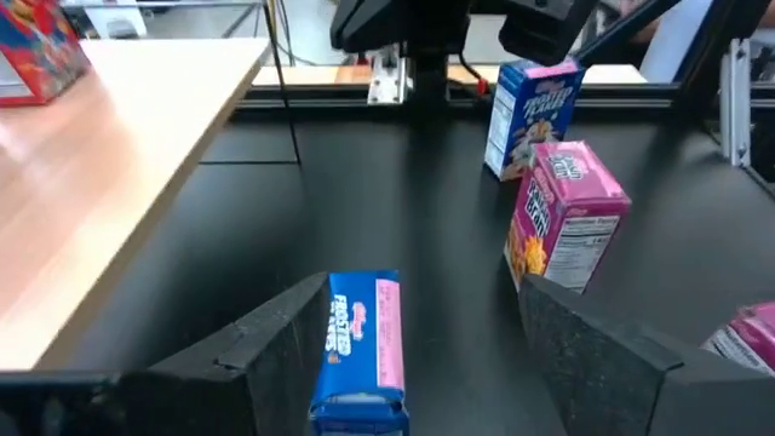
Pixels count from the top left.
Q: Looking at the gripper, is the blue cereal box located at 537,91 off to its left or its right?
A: right
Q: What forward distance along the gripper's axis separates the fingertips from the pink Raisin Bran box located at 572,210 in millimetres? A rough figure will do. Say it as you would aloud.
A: one hundred thirty-two millimetres
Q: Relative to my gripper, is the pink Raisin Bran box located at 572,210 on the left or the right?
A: right
